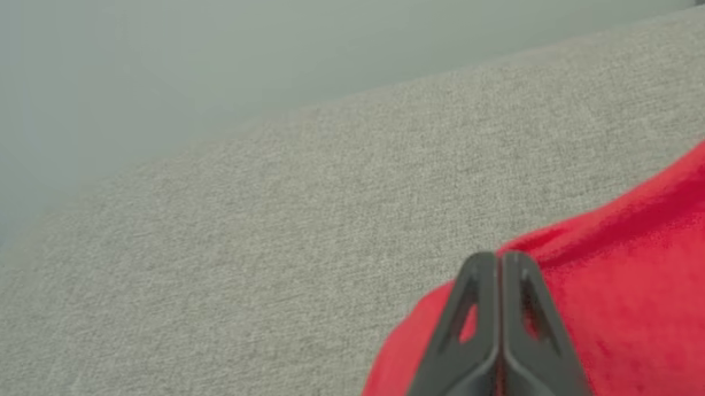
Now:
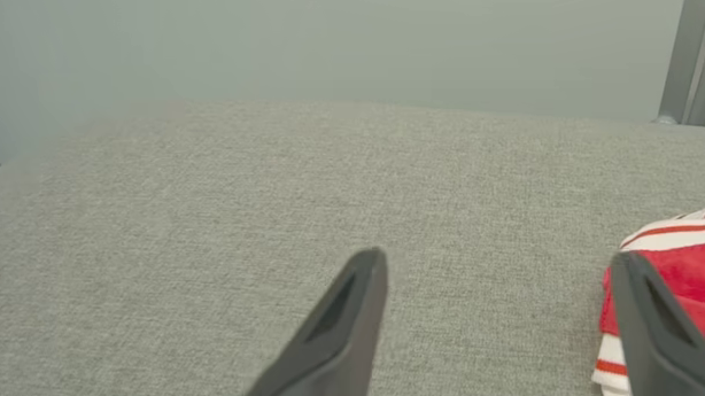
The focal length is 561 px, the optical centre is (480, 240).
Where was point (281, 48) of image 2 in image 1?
[223, 36]
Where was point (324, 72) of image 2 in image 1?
[282, 48]
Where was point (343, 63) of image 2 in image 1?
[300, 29]
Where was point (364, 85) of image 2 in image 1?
[333, 47]
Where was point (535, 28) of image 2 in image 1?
out of view
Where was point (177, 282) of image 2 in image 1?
out of view
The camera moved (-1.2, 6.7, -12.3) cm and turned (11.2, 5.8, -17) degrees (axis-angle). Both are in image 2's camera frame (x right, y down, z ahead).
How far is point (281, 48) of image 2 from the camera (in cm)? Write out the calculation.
Match in image 1: (223, 36)
Lens distortion: small
Without the rotation = (223, 36) rotated by (-11.2, -5.8, 17) degrees = (226, 74)
Parallax in x = 226 − 281 = -55 px
Pixels from centre = 226 − 480 = -254 px
Depth = (focal length × move right − pixels from centre × move ahead) ÷ parallax = (561 × (-1.2) − (-254) × (-12.3)) ÷ (-55) = (-673.2 − 3124.2) ÷ (-55) = -3797.4 ÷ (-55) = 69.0 cm
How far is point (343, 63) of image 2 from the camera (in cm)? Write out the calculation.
Match in image 1: (300, 29)
Lens distortion: small
Without the rotation = (300, 29) rotated by (-11.2, -5.8, 17) degrees = (302, 92)
Parallax in x = 302 − 343 = -41 px
Pixels from centre = 302 − 480 = -178 px
Depth = (focal length × move right − pixels from centre × move ahead) ÷ parallax = (561 × (-1.2) − (-178) × (-12.3)) ÷ (-41) = (-673.2 − 2189.4) ÷ (-41) = -2862.6 ÷ (-41) = 69.8 cm
